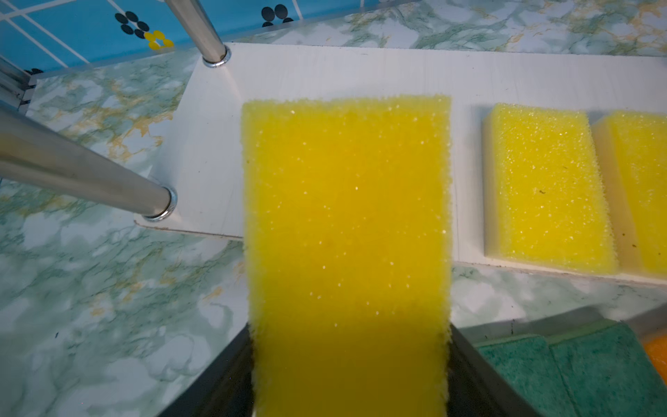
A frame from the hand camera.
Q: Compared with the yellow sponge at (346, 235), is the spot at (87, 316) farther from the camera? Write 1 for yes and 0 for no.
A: 1
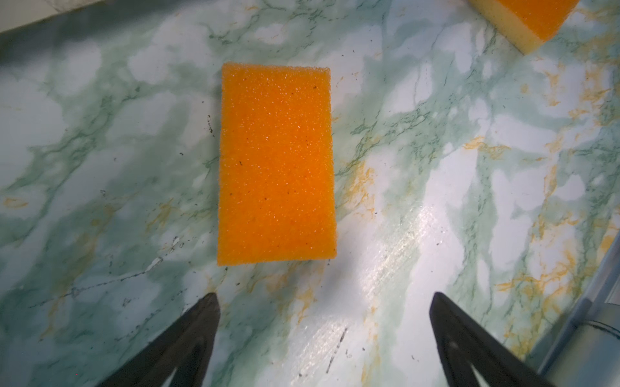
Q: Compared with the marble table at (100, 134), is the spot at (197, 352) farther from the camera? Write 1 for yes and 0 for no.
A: 0
